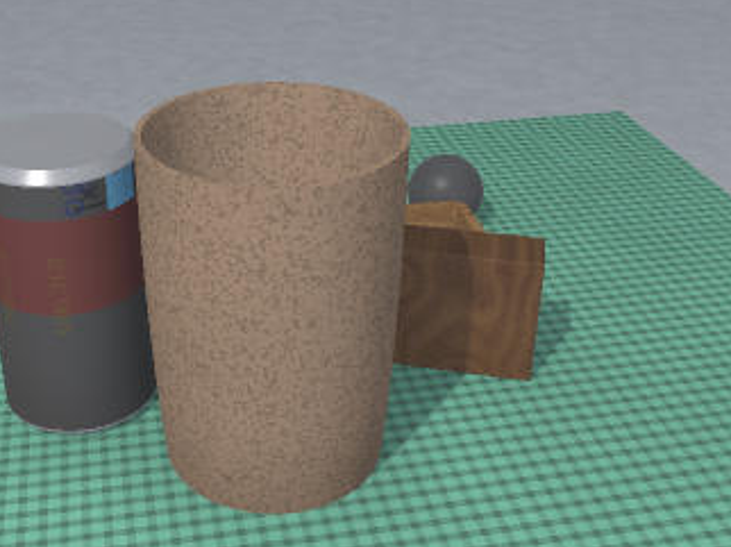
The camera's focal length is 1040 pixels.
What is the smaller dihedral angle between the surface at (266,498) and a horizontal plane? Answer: 85 degrees
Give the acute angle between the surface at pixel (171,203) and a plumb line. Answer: 0 degrees
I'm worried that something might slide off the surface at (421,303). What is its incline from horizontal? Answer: 90 degrees
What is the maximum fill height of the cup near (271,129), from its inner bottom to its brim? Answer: 0.13 metres
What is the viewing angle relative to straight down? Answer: 60 degrees
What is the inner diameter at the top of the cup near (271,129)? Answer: 0.09 metres
